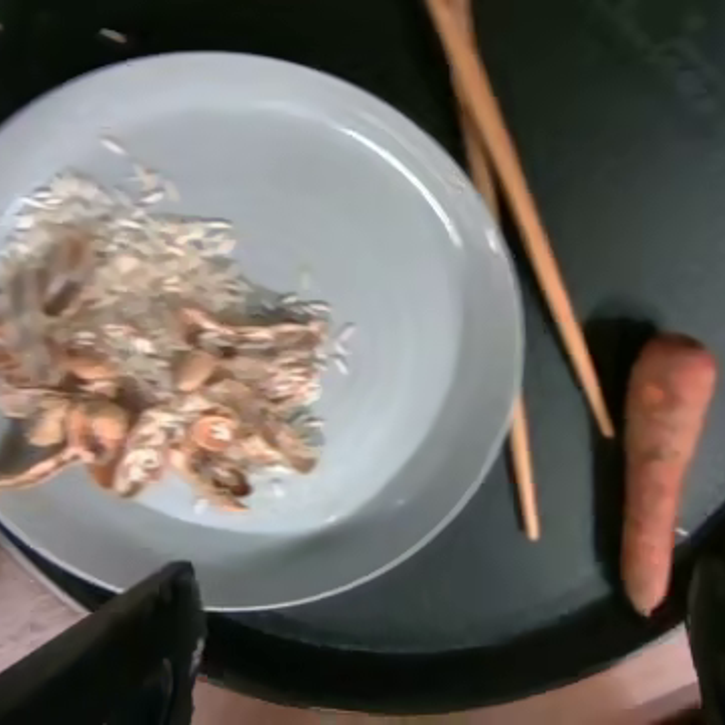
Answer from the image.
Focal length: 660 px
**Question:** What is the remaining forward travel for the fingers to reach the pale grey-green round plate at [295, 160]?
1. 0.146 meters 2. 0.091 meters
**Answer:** 1.

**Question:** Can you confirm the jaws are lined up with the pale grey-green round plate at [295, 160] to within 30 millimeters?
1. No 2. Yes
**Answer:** 1.

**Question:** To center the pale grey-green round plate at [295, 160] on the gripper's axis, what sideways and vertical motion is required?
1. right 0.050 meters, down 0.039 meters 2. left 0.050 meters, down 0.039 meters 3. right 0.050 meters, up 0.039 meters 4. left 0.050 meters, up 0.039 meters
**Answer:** 4.

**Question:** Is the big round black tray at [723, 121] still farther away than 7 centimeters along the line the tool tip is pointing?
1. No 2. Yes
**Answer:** 2.

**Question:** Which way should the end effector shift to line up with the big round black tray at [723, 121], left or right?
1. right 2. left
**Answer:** 1.

